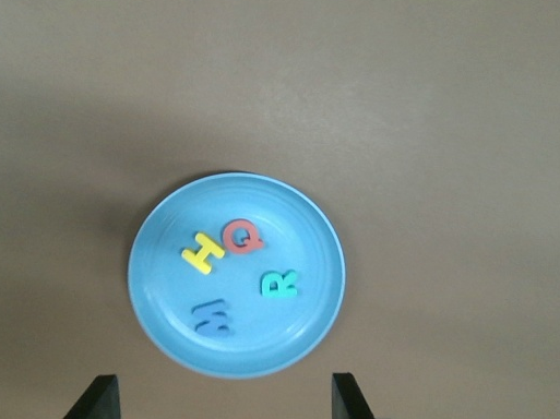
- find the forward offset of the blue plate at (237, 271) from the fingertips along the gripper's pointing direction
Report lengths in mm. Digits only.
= 239
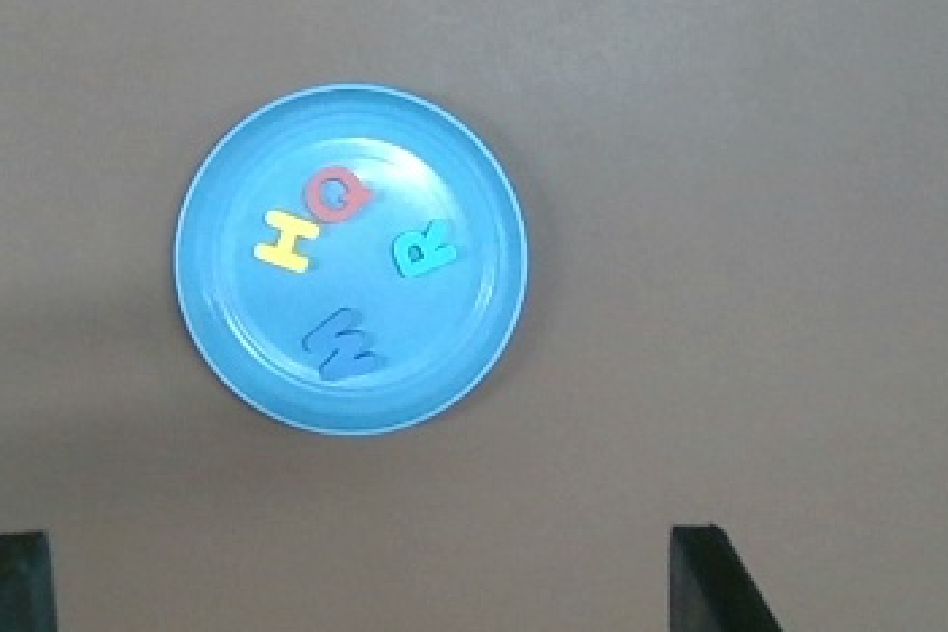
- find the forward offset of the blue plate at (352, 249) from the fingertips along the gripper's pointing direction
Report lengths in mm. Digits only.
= 438
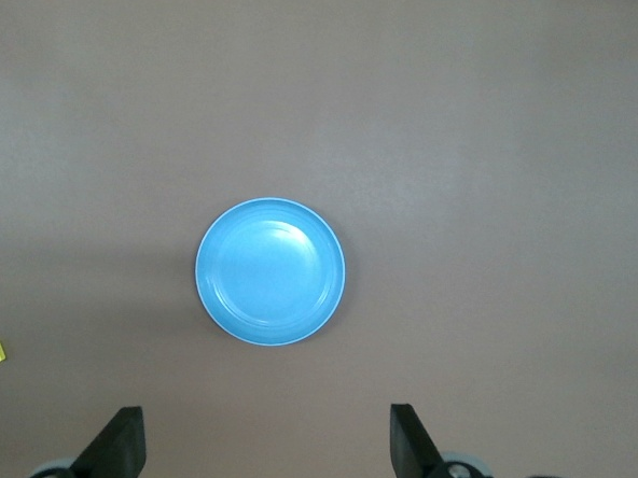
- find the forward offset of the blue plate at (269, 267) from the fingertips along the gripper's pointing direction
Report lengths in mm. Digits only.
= 407
